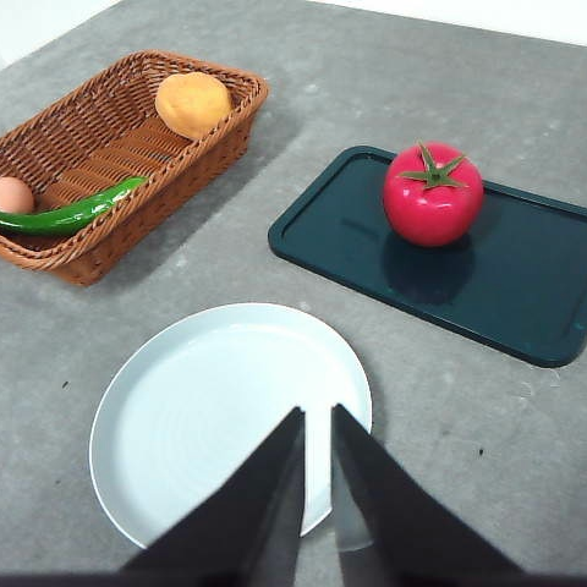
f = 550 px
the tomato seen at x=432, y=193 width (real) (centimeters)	7.6
